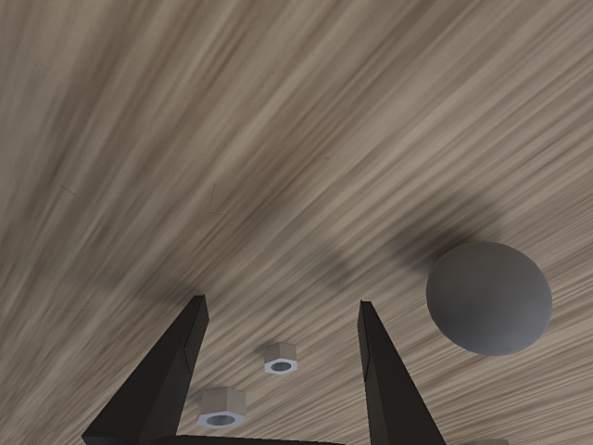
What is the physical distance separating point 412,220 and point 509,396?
0.22 meters

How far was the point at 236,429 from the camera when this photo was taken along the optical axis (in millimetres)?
261

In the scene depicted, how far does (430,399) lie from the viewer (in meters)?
0.25

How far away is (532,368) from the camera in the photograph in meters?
0.23

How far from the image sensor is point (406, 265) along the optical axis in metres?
0.14

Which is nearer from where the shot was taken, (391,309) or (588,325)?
(391,309)

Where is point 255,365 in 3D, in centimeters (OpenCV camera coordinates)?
(-2.2, 7.7, 19.4)

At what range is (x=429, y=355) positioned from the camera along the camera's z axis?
205 millimetres

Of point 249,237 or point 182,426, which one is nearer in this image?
point 249,237

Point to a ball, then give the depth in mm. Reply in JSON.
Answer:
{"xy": [489, 298], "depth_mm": 111}

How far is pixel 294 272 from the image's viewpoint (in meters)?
0.14

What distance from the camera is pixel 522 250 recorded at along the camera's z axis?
145mm

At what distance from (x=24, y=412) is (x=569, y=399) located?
1.241ft

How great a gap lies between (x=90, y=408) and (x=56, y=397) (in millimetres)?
22

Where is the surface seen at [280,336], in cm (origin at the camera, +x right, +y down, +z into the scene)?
(-0.8, 5.6, 17.5)

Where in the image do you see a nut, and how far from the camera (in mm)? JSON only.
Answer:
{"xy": [280, 355], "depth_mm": 173}

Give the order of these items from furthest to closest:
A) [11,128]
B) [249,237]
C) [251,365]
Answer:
[251,365] > [249,237] > [11,128]

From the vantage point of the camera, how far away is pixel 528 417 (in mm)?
305

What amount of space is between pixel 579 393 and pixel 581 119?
10.54 inches
